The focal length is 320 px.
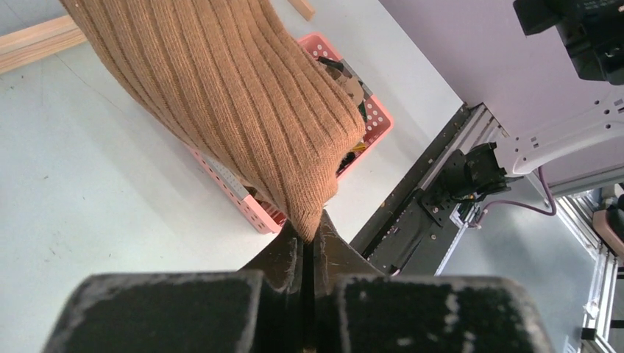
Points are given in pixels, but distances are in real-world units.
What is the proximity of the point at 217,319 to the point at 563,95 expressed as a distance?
0.91 meters

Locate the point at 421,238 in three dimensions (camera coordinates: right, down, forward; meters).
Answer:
(0.199, 0.113, 0.583)

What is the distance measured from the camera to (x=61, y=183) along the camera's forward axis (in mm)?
373

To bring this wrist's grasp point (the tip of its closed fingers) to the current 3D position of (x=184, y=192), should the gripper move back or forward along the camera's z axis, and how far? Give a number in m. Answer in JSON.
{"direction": "forward", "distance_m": 0.282}

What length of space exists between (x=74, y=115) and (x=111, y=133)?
0.153 feet

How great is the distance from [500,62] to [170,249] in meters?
0.81

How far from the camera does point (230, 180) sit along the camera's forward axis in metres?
0.38

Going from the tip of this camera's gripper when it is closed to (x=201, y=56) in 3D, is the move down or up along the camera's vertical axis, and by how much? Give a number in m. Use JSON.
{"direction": "up", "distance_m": 0.056}

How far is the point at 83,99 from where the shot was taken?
1.356ft

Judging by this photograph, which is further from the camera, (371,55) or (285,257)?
(371,55)

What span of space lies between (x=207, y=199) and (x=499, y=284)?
1.453 feet

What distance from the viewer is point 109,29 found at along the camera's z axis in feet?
0.32

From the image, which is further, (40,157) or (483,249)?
(483,249)

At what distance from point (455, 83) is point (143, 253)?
0.82m

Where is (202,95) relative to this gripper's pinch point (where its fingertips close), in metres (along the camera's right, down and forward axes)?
(-0.034, -0.045, -0.047)

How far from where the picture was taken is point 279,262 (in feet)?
0.28

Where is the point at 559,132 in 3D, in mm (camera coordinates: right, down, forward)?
(353, -66, 449)

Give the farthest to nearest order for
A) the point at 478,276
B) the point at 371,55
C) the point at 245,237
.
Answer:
the point at 371,55 → the point at 478,276 → the point at 245,237

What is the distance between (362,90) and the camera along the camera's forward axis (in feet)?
1.60

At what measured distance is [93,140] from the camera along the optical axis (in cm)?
40.3

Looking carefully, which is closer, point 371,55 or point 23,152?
point 23,152

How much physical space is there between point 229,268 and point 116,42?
0.37 metres

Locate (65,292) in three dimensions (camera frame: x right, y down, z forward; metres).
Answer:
(-0.272, 0.125, 0.342)

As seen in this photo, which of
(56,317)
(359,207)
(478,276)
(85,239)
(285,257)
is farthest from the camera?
(478,276)

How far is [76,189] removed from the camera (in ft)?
1.24

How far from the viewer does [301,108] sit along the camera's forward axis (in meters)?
0.10

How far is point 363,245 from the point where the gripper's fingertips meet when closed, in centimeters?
40.7
